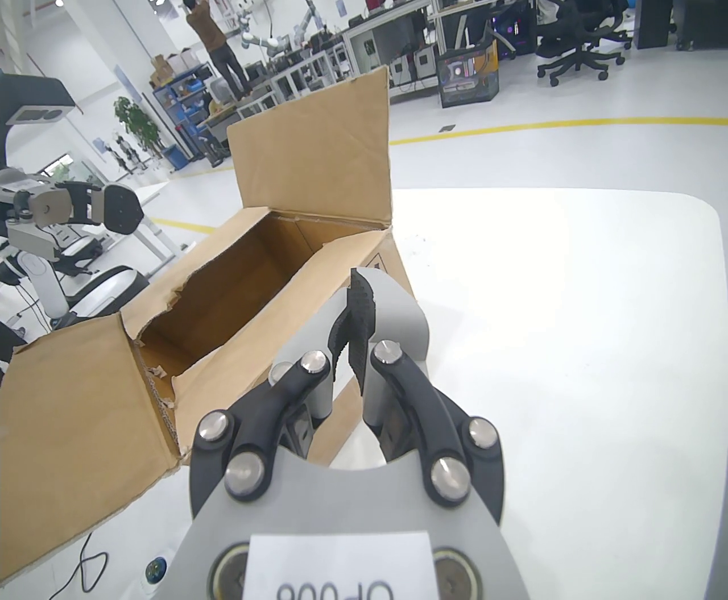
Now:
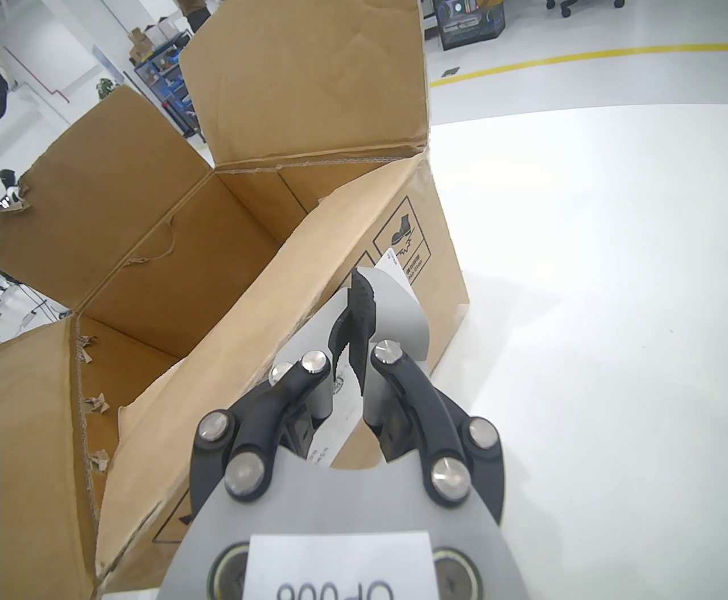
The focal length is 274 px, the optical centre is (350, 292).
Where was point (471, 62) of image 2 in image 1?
[467, 121]
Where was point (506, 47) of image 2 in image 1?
[499, 109]
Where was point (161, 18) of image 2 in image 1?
[184, 49]
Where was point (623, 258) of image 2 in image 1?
[560, 311]
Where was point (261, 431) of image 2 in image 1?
on the gripper
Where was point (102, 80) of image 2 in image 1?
[120, 99]
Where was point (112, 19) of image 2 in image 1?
[137, 43]
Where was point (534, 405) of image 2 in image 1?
[488, 417]
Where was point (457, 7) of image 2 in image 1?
[457, 70]
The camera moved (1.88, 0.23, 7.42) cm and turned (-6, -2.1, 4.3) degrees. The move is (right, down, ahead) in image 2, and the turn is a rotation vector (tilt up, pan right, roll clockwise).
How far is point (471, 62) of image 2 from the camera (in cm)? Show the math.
Same point in image 1: (467, 121)
Lens distortion: too large to triangulate
Depth ≈ 190.0 cm
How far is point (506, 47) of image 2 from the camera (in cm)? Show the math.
Same point in image 1: (499, 109)
Lens distortion: too large to triangulate
Depth ≈ 181.7 cm
